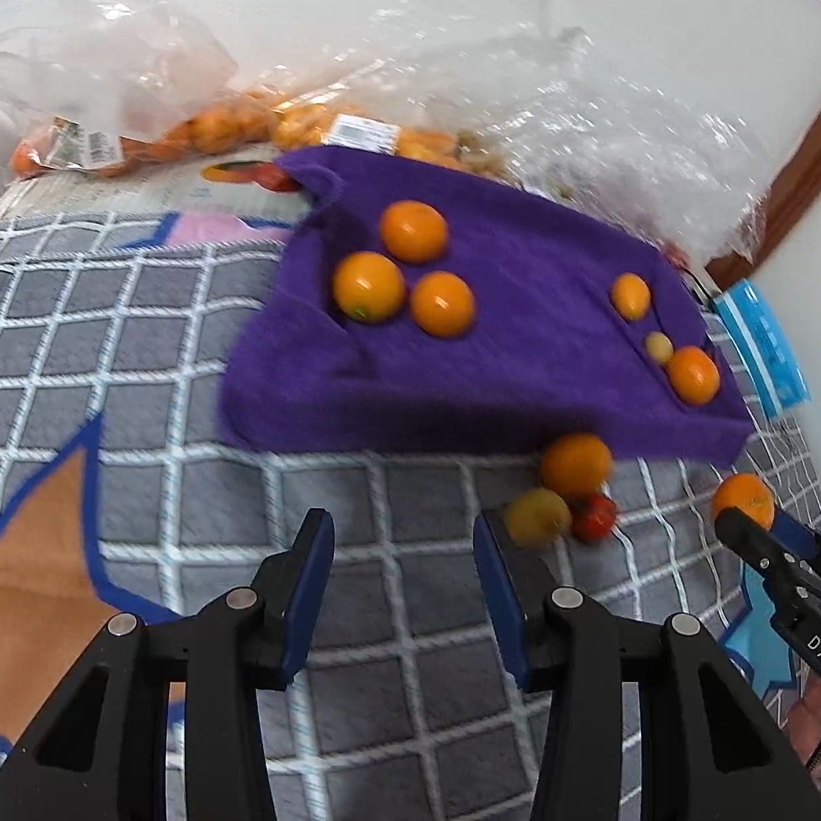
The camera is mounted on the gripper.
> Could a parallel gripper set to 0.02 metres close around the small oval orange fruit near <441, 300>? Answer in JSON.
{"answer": false}
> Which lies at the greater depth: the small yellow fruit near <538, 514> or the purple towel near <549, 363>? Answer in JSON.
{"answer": "purple towel"}
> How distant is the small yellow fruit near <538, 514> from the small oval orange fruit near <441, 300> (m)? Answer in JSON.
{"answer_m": 0.109}
